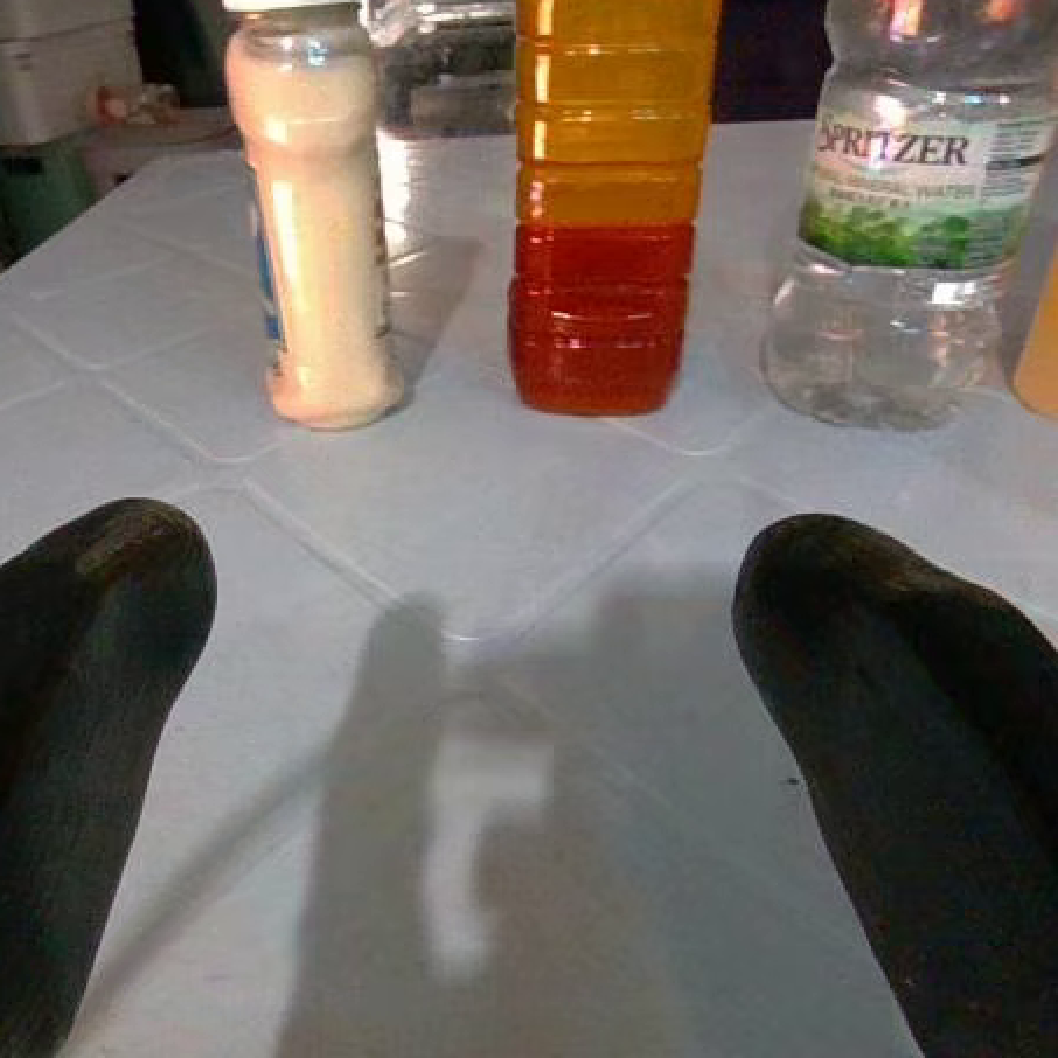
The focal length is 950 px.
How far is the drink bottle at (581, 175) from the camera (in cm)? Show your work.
Actual size ≈ 5.2 cm
Edges: (516, 174), (700, 178)
Size in the image = √((700 - 516)² + (178 - 174)²) = 184 px
Distance from the camera = focal length · actual size / size in the image = 950 · 5.2 / 184 = 26.8 cm
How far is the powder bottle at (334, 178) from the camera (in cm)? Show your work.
Actual size ≈ 3.6 cm
Edges: (252, 185), (380, 175)
Size in the image = √((380 - 252)² + (185 - 175)²) = 128 px
Distance from the camera = focal length · actual size / size in the image = 950 · 3.6 / 128 = 26.7 cm
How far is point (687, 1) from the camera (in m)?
0.238
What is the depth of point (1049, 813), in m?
0.061
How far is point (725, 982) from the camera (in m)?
0.139
